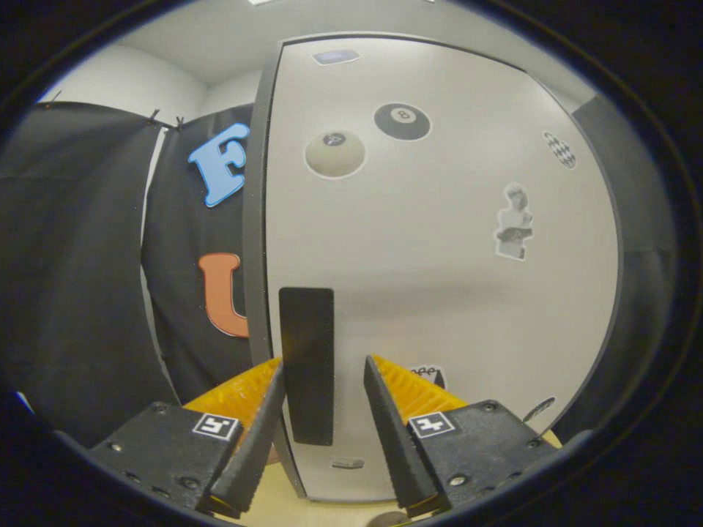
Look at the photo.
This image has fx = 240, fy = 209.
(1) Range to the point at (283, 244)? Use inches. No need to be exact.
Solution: ~6 in
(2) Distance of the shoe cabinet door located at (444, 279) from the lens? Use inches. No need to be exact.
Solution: ~6 in
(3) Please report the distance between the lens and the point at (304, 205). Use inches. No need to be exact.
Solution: ~6 in
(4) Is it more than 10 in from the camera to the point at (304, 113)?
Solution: no
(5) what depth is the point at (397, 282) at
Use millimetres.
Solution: ~152 mm
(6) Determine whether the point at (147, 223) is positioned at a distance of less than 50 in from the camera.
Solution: yes
